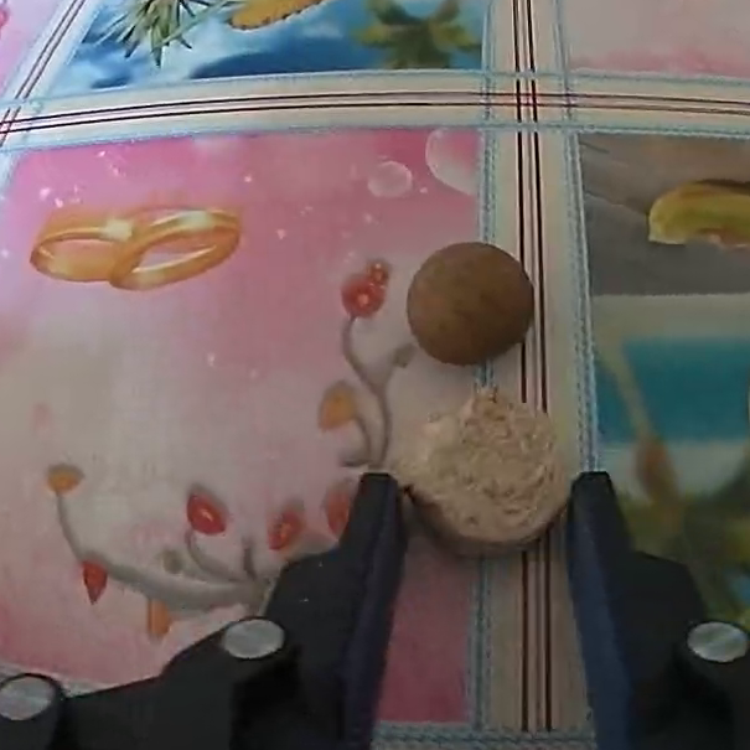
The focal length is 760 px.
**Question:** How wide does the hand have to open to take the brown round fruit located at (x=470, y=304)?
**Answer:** For the brown round fruit located at (x=470, y=304), the width is 0.022 m.

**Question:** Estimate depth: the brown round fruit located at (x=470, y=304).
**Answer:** From the look of it, the brown round fruit located at (x=470, y=304) is 0.131 m from the camera.

